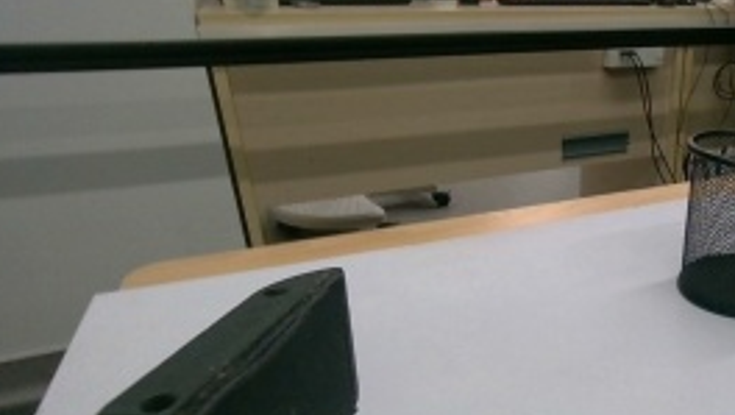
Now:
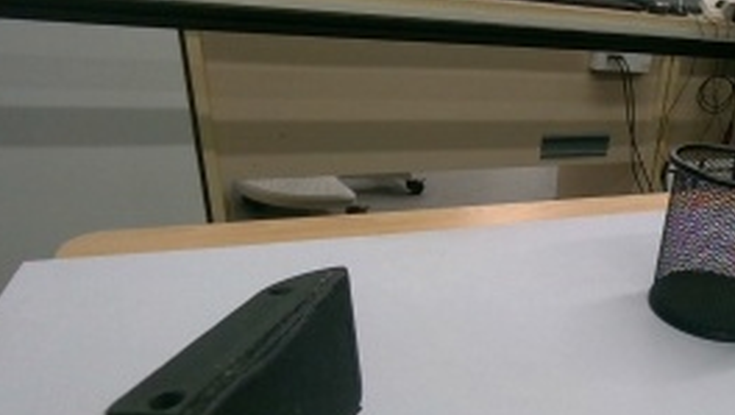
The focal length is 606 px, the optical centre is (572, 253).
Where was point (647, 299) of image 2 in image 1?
[676, 285]
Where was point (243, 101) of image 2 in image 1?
[272, 130]
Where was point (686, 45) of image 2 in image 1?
[697, 35]
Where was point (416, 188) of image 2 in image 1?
[442, 199]
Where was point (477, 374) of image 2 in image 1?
[518, 367]
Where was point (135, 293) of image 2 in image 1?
[195, 316]
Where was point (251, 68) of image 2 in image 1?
[277, 97]
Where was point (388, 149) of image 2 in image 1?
[413, 163]
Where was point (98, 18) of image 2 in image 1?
[134, 63]
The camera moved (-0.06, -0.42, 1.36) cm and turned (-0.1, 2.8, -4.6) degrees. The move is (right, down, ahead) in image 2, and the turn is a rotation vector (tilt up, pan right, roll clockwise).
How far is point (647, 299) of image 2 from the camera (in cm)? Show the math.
Match in image 1: (676, 285)
Lens distortion: small
With the camera's turn undone = (676, 285) rotated by (0.1, -2.8, 4.6) degrees = (643, 291)
Disparity in y = 291 - 299 = -8 px, too small to triangulate
Estimated depth ≈ 40.2 cm
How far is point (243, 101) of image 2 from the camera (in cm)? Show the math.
Match in image 1: (272, 130)
Lens distortion: small
With the camera's turn undone = (272, 130) rotated by (0.1, -2.8, 4.6) degrees = (245, 100)
Disparity in x = 245 - 243 = 2 px, too small to triangulate
Estimated depth ≈ 128.8 cm
